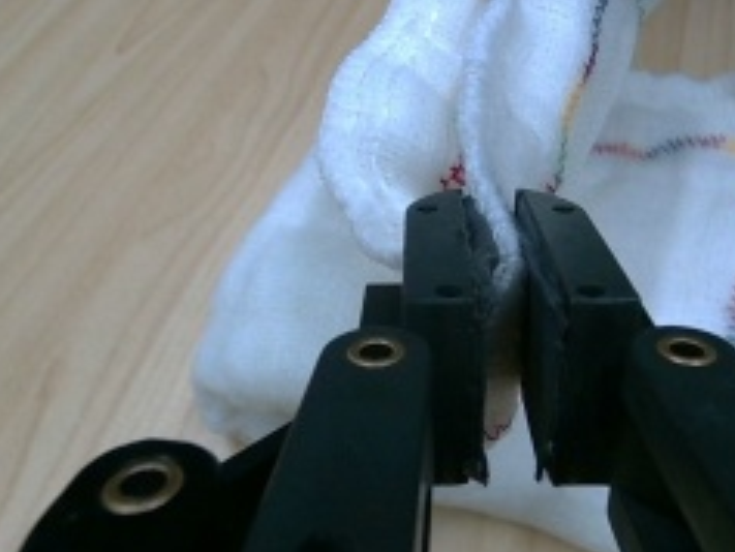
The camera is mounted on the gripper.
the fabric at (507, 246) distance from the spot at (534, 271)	0.8 centimeters.
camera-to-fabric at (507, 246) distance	9.7 centimeters.
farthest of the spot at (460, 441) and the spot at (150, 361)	The spot at (150, 361).
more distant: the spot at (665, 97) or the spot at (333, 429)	The spot at (665, 97).
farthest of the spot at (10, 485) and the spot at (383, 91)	The spot at (10, 485).
